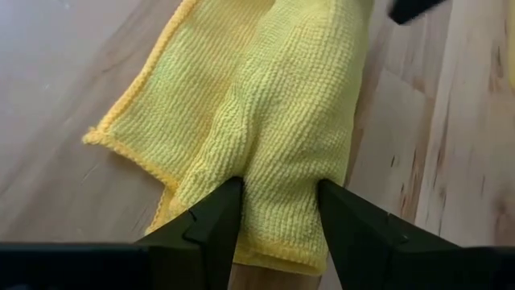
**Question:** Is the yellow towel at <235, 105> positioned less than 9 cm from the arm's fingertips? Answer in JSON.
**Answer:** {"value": true}

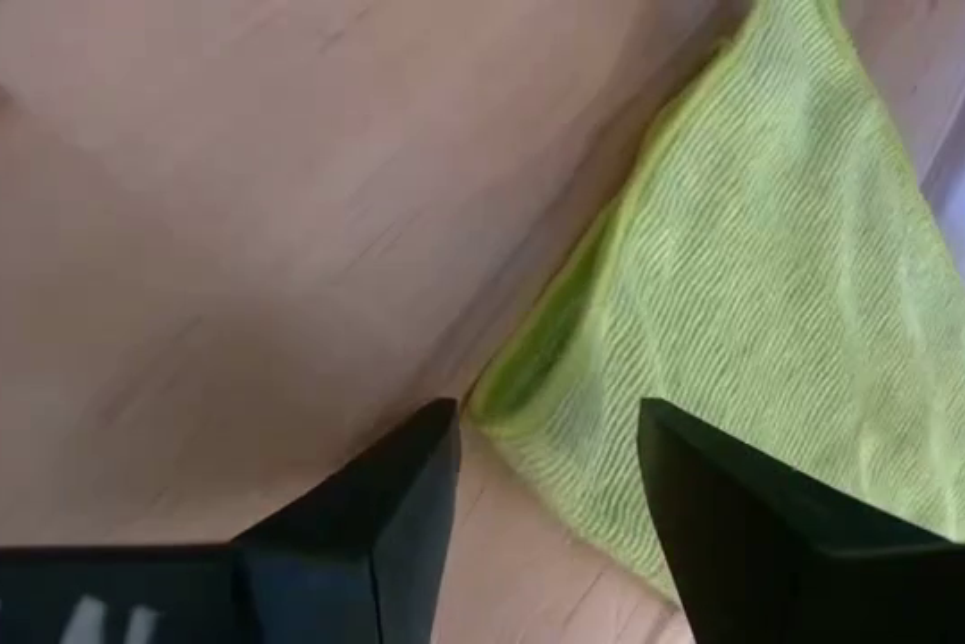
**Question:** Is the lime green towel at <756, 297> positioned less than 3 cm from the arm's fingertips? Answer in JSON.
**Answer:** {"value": false}

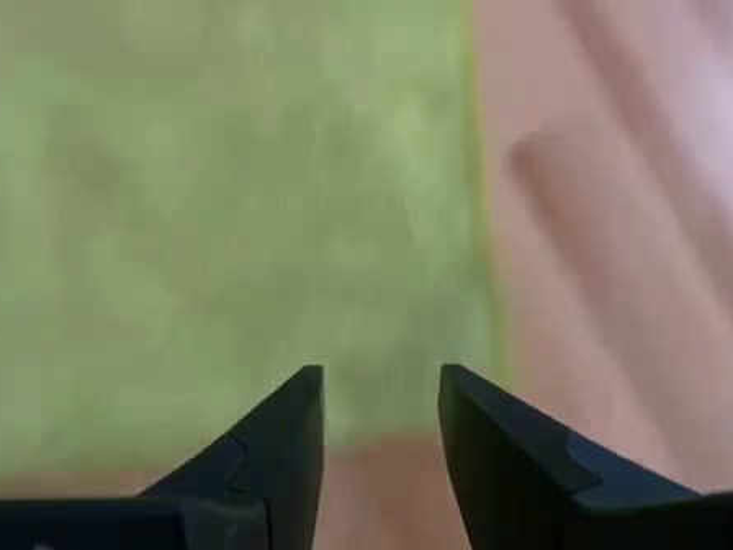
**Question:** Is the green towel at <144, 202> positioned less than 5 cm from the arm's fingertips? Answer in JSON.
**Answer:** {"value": false}

